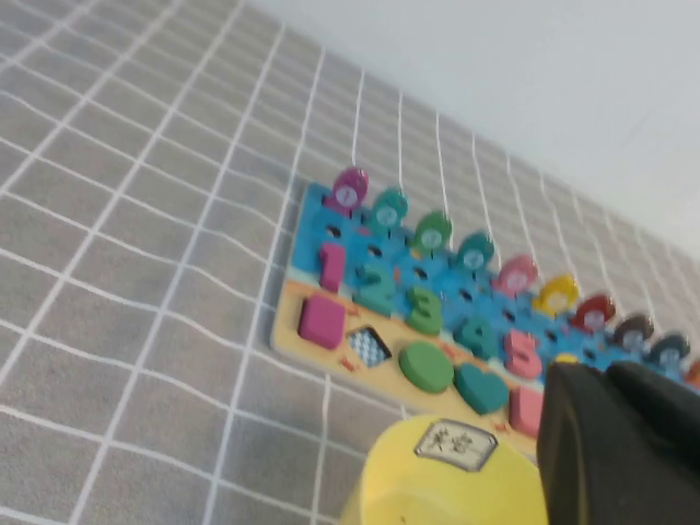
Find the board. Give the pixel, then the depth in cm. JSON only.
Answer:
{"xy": [286, 334], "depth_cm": 35.6}

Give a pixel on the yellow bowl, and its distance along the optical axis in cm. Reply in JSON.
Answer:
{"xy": [384, 481], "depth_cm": 31.3}

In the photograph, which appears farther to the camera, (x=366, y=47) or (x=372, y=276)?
(x=366, y=47)

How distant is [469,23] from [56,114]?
445mm

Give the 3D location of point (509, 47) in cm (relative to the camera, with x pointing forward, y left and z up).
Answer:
(70.2, -16.5, 23.3)

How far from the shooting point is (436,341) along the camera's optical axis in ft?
1.38

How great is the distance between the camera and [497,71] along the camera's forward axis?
0.72 m

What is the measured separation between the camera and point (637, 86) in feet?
2.35

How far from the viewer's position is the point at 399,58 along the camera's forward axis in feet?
2.35

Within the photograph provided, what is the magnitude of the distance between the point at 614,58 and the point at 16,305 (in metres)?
0.63

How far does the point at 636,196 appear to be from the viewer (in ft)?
2.60

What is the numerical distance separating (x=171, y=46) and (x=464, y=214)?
28.2 centimetres

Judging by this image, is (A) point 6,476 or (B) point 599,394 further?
(A) point 6,476

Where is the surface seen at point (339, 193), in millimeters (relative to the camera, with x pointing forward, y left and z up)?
(465, 8, 53)

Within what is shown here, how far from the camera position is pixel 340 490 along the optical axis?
30.9 cm

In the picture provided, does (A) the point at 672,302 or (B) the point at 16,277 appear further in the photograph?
(A) the point at 672,302

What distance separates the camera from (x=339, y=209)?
0.47 meters

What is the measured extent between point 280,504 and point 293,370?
0.249 ft

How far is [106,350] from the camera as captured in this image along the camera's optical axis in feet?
0.97
